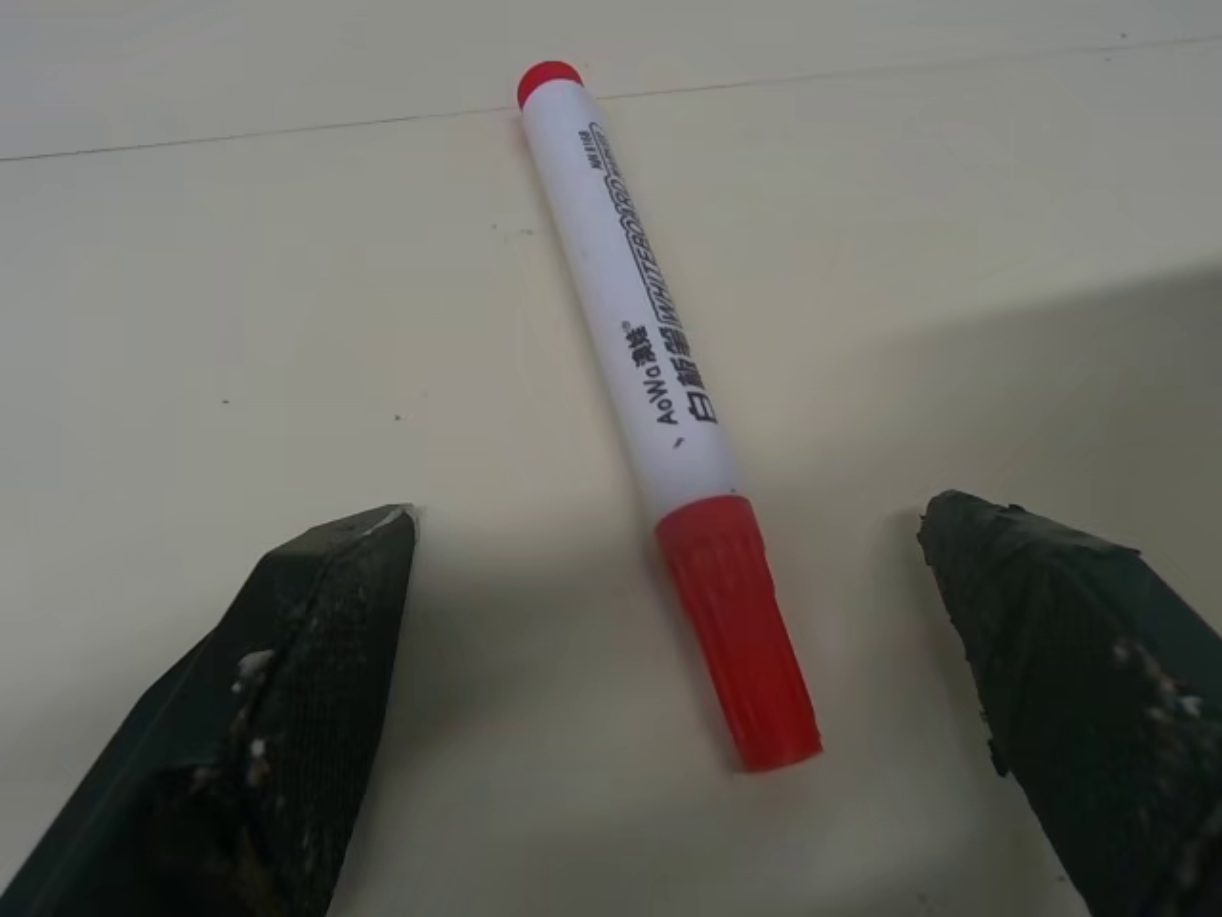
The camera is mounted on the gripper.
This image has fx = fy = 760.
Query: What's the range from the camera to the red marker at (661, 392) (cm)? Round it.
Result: 11
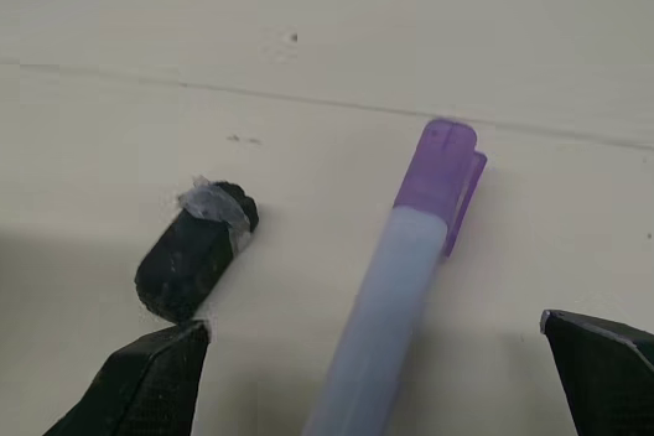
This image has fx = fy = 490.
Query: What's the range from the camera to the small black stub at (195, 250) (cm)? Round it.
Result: 13
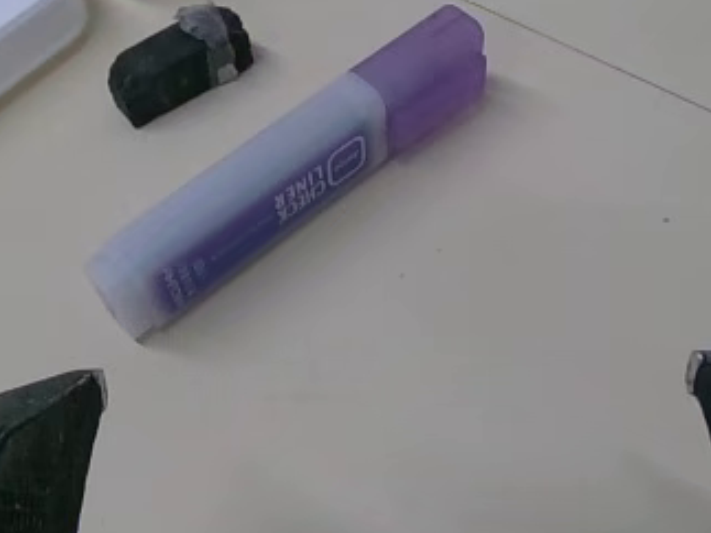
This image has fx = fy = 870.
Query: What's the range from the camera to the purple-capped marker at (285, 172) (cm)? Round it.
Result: 20
